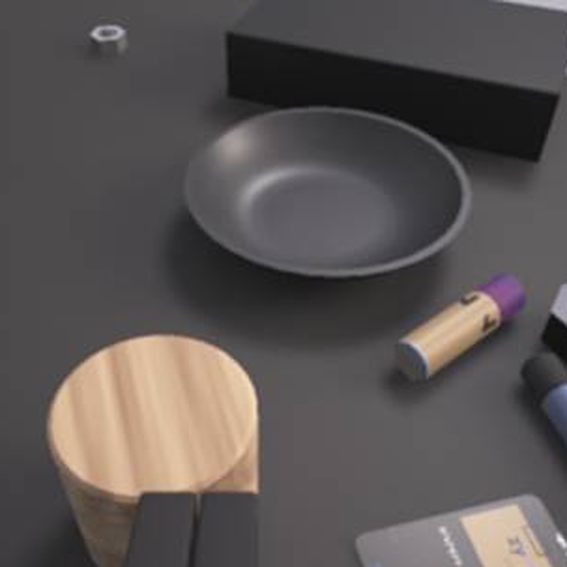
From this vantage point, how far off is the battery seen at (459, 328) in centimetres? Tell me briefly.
Close to 22.7 cm.
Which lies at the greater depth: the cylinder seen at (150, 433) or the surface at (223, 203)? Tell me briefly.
The surface at (223, 203) is the farther one.
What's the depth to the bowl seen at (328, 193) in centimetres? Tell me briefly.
The depth is 29.5 cm.
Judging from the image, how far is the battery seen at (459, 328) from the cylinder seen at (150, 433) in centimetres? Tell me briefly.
Looks like 11.3 cm.
